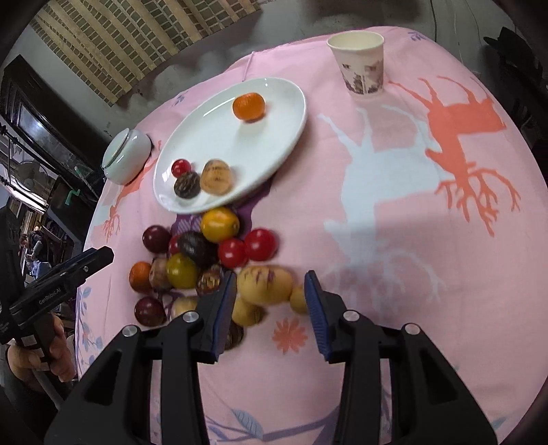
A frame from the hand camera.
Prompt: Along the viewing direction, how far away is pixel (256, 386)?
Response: 15.4 centimeters.

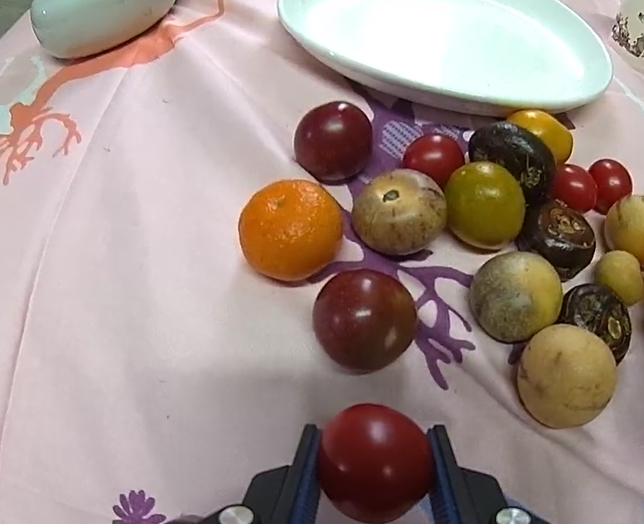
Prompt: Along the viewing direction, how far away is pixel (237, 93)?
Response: 26.1 centimeters.

